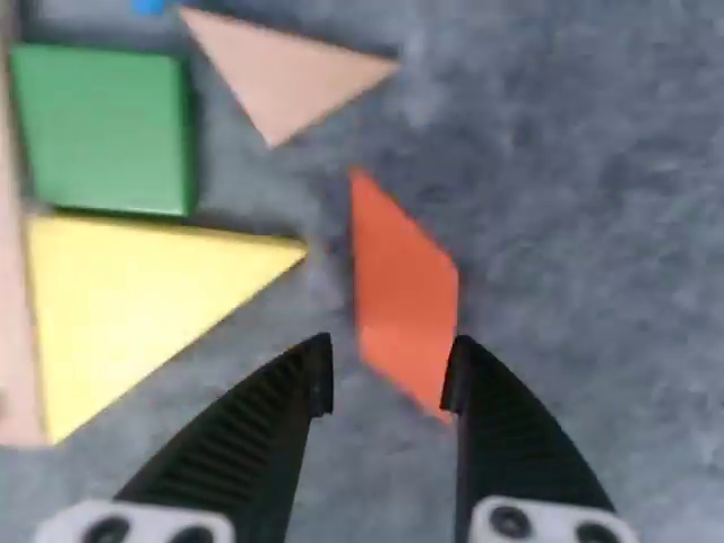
**Please compute the straight-line distance between the orange parallelogram located at [404, 292] and the tan triangle located at [281, 76]. A rough figure will do.**
about 6 centimetres

**Taking pixel [522, 399] as the closer one, how much farther is pixel [378, 157]? A rough figure will do.**
about 3 centimetres

**what is distance between pixel [127, 330] and pixel [365, 499]
A rough figure will do.**
about 9 centimetres

**Now find how far pixel [49, 401] is from pixel [50, 154]. A rough figure will do.**
about 7 centimetres

**how far pixel [378, 157] from pixel [522, 399]
A rough figure will do.**
about 7 centimetres

**Can you tell how far the tan triangle located at [281, 76] is from the camera? A rough figure will do.**
about 12 centimetres

**camera to the orange parallelogram located at [404, 292] distance pls
A rough figure will do.**
about 14 centimetres

**Where along the depth axis is pixel [127, 330], counting from the camera? A rough figure will do.**
about 14 centimetres

